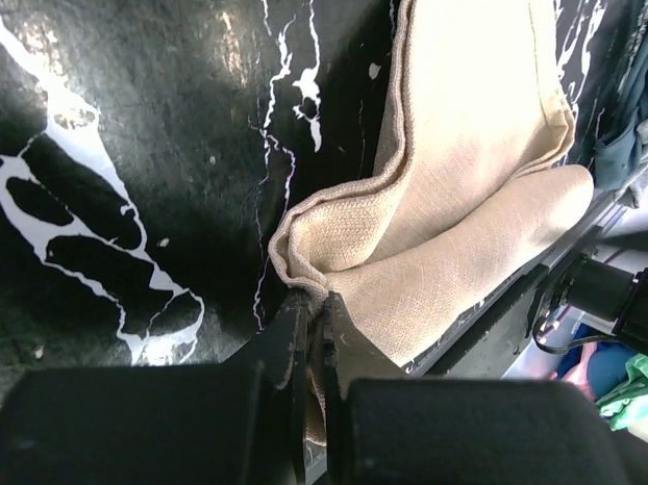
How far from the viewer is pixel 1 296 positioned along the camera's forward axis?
0.289ft

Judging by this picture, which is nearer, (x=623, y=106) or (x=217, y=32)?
(x=217, y=32)

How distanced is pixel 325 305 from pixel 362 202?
4.1 centimetres

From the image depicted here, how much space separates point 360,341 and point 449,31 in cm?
13.6

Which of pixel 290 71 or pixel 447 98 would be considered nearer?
pixel 290 71

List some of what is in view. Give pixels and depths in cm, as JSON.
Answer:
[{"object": "table", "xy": [125, 149], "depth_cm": 9.5}]

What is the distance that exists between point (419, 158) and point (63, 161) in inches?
5.33

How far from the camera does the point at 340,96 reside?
0.14 m

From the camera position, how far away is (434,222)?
20.0cm

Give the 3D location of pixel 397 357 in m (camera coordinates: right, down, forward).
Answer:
(0.015, 0.024, 0.084)

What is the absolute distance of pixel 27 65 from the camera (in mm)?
77

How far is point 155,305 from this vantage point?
116 mm

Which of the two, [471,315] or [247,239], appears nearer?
[247,239]

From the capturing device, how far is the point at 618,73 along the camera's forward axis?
35.8cm

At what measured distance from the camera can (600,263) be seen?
0.48 meters

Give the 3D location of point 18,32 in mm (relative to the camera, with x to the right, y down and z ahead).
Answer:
(-56, -39, 75)

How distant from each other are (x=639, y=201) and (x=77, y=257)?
547 mm

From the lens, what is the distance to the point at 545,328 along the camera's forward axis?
0.54 meters
